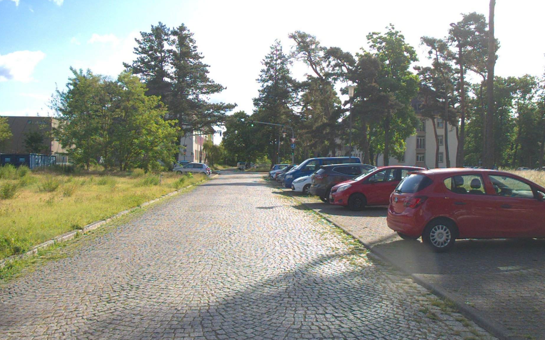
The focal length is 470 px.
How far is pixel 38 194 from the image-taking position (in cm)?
2094

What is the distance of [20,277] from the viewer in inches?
263

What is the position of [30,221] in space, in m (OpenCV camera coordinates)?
(-5.31, 1.07, 10.43)

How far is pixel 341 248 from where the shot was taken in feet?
29.2

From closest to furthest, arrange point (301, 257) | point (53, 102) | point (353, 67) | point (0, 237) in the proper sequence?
point (301, 257) < point (0, 237) < point (53, 102) < point (353, 67)

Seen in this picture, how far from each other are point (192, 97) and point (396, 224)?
214ft

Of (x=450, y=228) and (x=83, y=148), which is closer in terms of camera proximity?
(x=450, y=228)

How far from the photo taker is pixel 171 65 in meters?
68.9

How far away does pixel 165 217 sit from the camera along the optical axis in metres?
13.3

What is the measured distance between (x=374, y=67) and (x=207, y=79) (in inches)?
1112

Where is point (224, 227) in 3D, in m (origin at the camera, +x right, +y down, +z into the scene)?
(-1.12, 1.28, 11.11)

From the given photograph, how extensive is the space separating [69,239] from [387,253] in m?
6.40

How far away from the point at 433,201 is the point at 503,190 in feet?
4.83

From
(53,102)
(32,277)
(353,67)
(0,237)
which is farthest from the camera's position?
(353,67)

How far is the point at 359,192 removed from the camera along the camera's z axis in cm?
1629

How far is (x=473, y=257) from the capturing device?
8.00 meters

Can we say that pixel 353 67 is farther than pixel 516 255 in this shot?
Yes

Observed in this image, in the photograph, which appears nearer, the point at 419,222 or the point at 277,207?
the point at 419,222

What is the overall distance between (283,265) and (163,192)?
16.2 m

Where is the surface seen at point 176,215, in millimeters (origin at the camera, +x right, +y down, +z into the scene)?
(-2816, 1263, 13965)

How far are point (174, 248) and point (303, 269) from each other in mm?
2673

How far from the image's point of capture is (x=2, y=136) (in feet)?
245

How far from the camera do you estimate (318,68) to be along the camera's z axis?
7081cm
